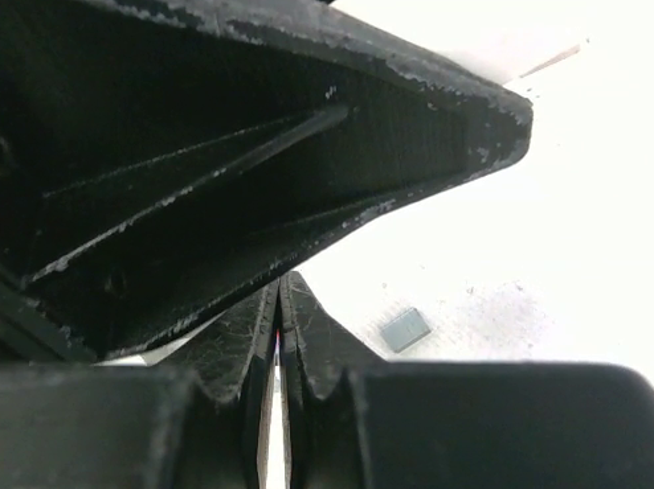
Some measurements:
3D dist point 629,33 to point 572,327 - 13 centimeters
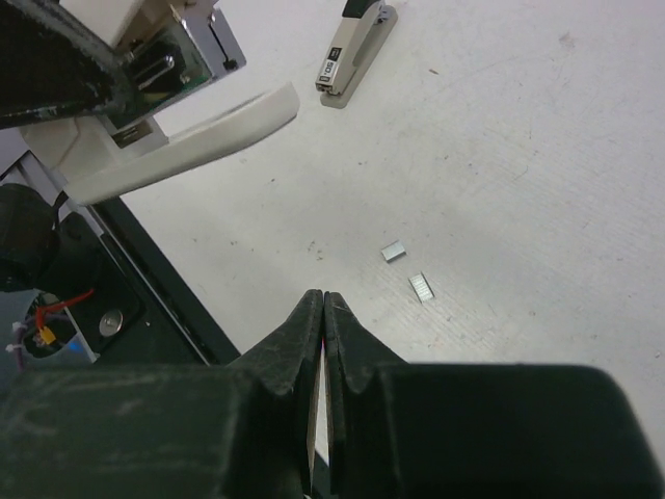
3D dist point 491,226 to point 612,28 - 24 centimeters
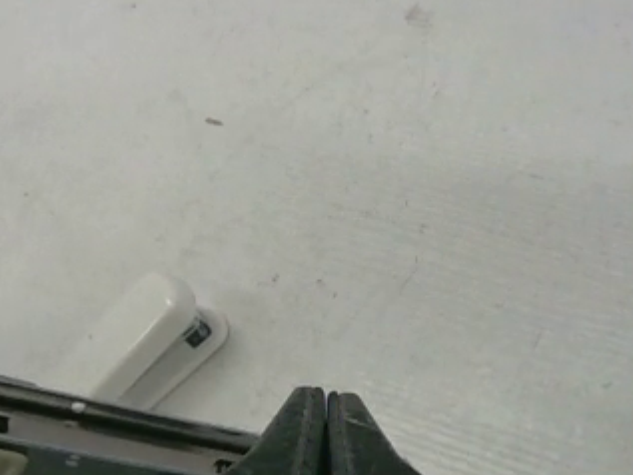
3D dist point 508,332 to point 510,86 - 14 centimeters
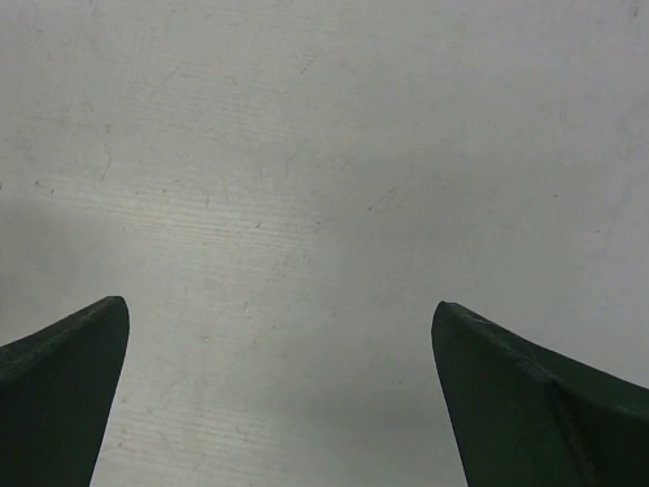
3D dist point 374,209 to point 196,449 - 18 centimeters
